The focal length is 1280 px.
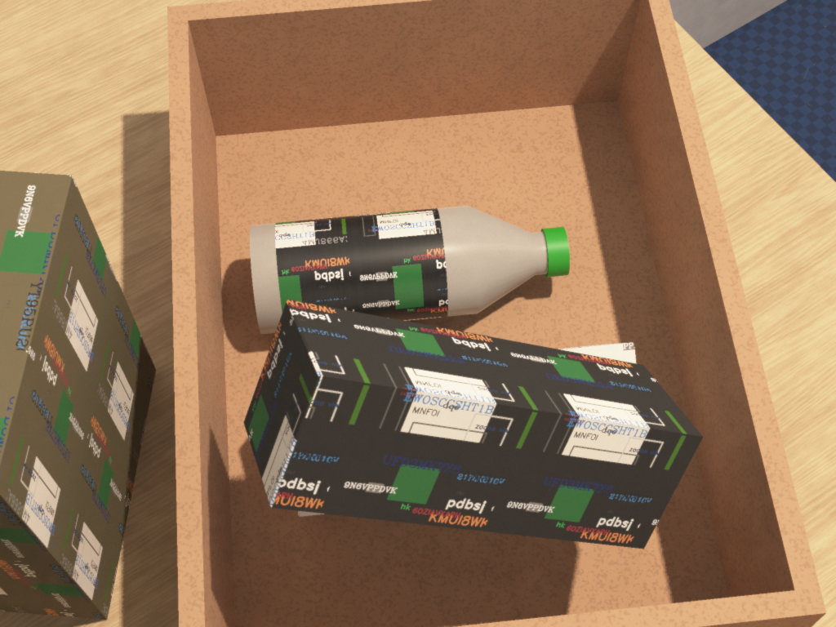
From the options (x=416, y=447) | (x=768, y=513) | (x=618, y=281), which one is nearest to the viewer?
(x=416, y=447)

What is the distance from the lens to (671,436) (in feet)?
1.955

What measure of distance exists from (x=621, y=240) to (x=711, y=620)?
300 millimetres

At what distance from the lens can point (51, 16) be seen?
0.916m

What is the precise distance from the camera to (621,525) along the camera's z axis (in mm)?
616

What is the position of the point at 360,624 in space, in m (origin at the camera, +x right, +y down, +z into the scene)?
(-0.032, 0.173, 0.709)

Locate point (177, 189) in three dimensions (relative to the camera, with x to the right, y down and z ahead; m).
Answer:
(-0.133, -0.068, 0.704)

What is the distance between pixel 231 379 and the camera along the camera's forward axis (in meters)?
0.779

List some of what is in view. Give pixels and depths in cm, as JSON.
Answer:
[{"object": "box", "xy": [462, 430], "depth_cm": 55.7}]

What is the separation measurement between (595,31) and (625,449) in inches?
12.82

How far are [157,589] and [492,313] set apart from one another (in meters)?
0.261

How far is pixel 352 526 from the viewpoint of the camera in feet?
2.412

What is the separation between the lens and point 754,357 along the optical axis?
25.79 inches

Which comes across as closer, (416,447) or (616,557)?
(416,447)

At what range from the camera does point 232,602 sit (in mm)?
706

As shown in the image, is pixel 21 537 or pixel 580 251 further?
pixel 580 251

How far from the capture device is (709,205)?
698mm

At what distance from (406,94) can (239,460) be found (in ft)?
0.880
